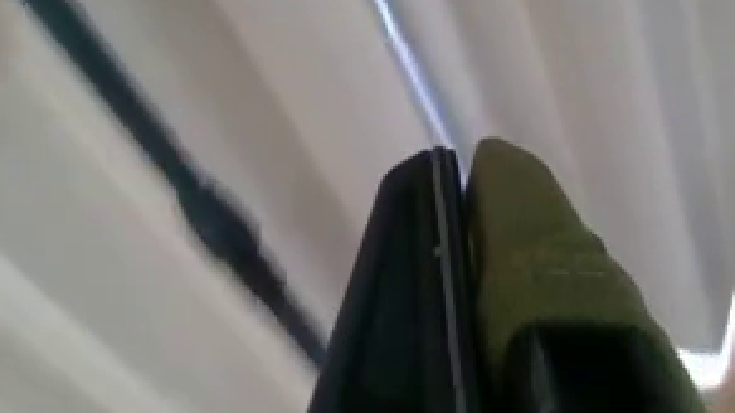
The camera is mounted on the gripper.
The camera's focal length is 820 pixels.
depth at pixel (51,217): 75.9cm
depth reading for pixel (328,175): 84.2cm
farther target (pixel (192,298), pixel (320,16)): Pixel (192,298)
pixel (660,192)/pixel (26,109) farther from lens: Pixel (660,192)
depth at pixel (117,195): 75.6cm
